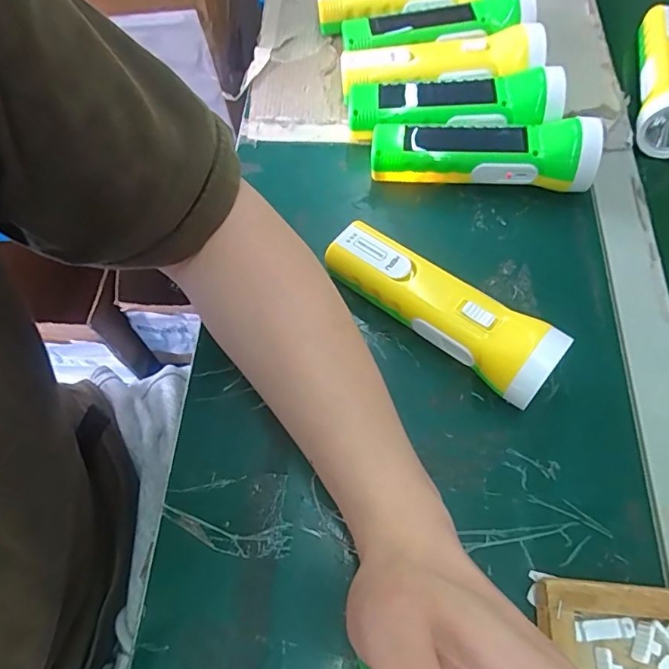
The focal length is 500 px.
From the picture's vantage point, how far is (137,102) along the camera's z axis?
9.81 inches

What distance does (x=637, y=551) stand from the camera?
0.929 ft

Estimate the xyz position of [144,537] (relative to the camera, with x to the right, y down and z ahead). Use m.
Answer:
(-0.140, 0.150, 0.368)

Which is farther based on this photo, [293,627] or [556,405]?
[556,405]

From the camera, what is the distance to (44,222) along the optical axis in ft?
0.825

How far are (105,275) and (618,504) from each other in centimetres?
82.5

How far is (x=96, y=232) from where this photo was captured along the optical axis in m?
0.261

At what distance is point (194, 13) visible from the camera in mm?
442

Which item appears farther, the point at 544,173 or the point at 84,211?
the point at 544,173

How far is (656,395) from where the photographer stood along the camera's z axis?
32.9 cm

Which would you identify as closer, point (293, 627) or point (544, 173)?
point (293, 627)

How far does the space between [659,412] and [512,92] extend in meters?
0.260

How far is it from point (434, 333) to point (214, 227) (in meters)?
0.148

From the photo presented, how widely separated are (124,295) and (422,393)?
675 millimetres

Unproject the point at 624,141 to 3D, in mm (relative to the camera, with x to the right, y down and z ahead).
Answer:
(247, -164, 424)

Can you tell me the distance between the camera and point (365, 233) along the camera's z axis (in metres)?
0.347

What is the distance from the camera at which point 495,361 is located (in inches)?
11.71

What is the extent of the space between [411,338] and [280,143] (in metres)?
0.213

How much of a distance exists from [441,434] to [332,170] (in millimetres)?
236

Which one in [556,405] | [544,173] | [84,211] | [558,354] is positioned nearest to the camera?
[84,211]

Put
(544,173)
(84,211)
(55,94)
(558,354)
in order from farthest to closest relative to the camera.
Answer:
(544,173) > (558,354) > (84,211) > (55,94)

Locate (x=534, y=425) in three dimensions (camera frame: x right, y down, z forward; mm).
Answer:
(130, 59, 319)

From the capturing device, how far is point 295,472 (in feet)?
1.016
